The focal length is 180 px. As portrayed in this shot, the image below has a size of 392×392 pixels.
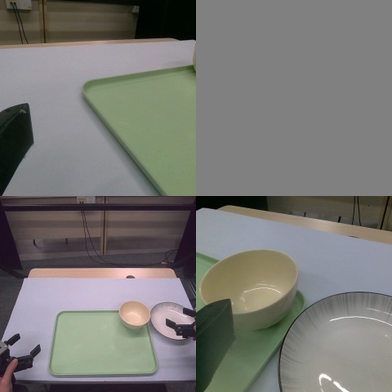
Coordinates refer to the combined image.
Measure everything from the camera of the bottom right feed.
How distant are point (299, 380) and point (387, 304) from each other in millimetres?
141

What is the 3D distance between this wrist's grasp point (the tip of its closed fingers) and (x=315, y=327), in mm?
110

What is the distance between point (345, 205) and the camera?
144.5cm

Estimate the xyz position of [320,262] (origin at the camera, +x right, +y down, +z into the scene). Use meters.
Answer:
(0.050, -0.059, 0.333)

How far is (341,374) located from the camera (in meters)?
0.182

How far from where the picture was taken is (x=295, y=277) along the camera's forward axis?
206 mm

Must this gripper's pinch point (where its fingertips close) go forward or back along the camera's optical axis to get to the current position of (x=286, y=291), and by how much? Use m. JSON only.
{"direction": "forward", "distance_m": 0.083}

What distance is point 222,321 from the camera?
0.077 m

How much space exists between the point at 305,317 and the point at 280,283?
8.2 cm

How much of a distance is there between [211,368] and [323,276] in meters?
0.254

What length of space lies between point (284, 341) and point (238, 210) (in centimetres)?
61.5

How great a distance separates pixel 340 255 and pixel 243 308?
205mm

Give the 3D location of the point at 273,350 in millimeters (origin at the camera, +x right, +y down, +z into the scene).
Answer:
(-23, 63, 201)

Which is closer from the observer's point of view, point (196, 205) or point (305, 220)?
point (305, 220)

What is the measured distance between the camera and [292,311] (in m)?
0.247

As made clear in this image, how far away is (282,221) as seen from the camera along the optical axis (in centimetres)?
53.5

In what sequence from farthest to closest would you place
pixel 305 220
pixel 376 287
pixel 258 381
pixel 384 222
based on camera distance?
pixel 384 222 > pixel 305 220 > pixel 376 287 > pixel 258 381

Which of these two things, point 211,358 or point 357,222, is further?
point 357,222

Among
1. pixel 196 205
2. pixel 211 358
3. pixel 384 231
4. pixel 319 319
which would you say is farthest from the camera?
pixel 196 205

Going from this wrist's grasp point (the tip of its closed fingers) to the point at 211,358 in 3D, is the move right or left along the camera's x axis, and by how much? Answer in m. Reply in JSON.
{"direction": "left", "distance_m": 0.045}

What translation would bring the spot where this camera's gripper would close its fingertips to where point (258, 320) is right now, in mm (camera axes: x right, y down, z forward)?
(-51, 23, 84)

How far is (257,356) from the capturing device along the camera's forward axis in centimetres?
20.7

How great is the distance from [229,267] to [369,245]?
27.5cm

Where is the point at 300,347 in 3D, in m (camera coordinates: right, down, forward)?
(0.007, 0.059, 0.196)

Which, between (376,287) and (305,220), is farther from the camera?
(305,220)

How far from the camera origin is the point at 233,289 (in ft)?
0.868

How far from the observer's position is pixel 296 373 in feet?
0.579
